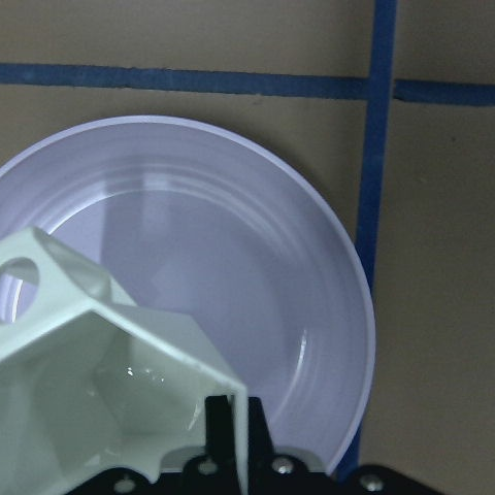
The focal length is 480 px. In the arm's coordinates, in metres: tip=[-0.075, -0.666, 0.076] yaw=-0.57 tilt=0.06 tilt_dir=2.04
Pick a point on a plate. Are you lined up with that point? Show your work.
Plate: pixel (281, 237)
Spot straight below the gripper: (234, 360)
Error right in the picture: about 0.021 m
Error up in the picture: about 0.058 m
Picture right, in the arm's axes = (cos(yaw), sin(yaw)) = (cos(-0.57), sin(-0.57)) = (0.842, -0.540)
Picture up, in the arm's axes = (-sin(yaw), cos(yaw)) = (0.540, 0.842)
Move = error right * picture right + error up * picture up = 0.021 * (0.842, -0.540) + 0.058 * (0.540, 0.842) = (0.049, 0.037) m
New position = tip + move = (-0.075, -0.666) + (0.049, 0.037) = (-0.026, -0.629) m
Length of the move = sqrt(0.049^2 + 0.037^2) = 0.061 m
Lined up (within 0.02 m)? 0.061 >= 0.02, so no
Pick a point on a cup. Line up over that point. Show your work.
Cup: pixel (75, 361)
Spot straight below the gripper: (234, 360)
Error right in the picture: about -0.066 m
Error up in the picture: about 0.009 m
Picture right, in the arm's axes = (cos(yaw), sin(yaw)) = (cos(-0.57), sin(-0.57)) = (0.842, -0.540)
Picture up, in the arm's axes = (-sin(yaw), cos(yaw)) = (0.540, 0.842)
Move = error right * picture right + error up * picture up = -0.066 * (0.842, -0.540) + 0.009 * (0.540, 0.842) = (-0.051, 0.043) m
New position = tip + move = (-0.075, -0.666) + (-0.051, 0.043) = (-0.126, -0.623) m
Length of the move = sqrt((-0.051)^2 + 0.043^2) = 0.067 m
Already lined up (within 0.02 m)? 0.067 >= 0.02, so no
